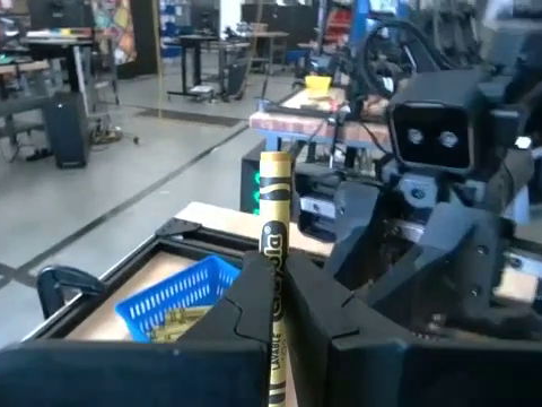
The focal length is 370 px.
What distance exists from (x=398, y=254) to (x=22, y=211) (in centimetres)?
282.7

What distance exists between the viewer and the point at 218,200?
108.10 inches

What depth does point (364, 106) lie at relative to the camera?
1500 millimetres

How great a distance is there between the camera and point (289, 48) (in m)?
5.385

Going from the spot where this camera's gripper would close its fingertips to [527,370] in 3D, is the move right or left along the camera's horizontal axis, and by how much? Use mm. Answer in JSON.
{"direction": "right", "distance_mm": 23}

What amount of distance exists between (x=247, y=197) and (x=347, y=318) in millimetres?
2117

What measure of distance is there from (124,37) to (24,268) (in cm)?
381.7

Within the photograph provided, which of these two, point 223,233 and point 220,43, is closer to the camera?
point 223,233

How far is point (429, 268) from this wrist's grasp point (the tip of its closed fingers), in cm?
9.5

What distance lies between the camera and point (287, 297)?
8.7 centimetres

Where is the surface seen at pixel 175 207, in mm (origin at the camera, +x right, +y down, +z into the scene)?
(-696, 29, 2613)

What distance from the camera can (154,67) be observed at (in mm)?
5303

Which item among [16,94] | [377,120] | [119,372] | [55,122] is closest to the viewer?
[119,372]

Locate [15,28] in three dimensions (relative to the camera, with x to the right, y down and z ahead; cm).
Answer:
(-252.4, -172.4, 340.6)

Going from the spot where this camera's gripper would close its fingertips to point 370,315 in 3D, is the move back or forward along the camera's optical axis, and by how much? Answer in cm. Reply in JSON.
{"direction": "back", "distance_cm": 4.2}

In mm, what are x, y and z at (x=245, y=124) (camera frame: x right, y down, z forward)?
(-336, -1009, 4705)

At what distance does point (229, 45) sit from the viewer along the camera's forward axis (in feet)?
17.575

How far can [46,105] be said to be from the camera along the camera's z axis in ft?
9.781

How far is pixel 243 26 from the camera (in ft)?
17.111

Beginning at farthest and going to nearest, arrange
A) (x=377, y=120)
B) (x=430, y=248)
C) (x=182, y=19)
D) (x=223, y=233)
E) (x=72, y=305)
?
1. (x=182, y=19)
2. (x=377, y=120)
3. (x=223, y=233)
4. (x=72, y=305)
5. (x=430, y=248)

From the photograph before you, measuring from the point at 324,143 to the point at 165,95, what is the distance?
4549 mm

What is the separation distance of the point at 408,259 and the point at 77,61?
432.1 centimetres

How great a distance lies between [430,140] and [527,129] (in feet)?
0.258

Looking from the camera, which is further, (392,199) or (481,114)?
(392,199)

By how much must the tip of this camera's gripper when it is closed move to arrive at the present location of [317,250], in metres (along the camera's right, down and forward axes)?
(0.075, 0.058, 0.509)

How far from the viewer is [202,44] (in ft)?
17.688
